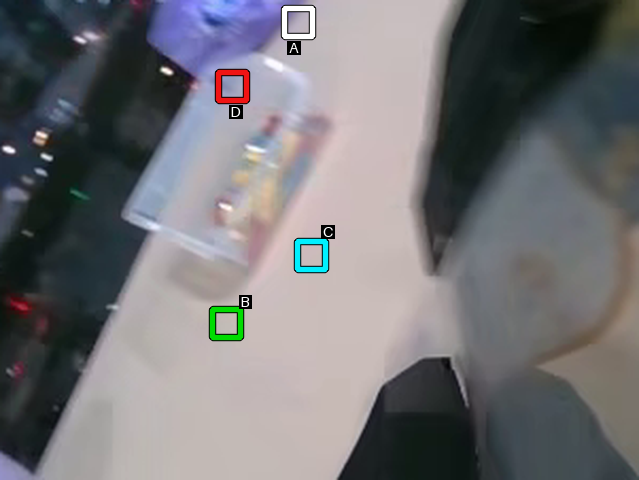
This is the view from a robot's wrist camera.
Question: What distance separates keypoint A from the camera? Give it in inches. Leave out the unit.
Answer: 21.0

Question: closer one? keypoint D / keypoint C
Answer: keypoint C

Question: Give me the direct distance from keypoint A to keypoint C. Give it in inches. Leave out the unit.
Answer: 8.8

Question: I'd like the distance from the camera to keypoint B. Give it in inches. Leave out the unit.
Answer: 15.6

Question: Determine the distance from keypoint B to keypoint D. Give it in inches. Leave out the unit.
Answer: 5.7

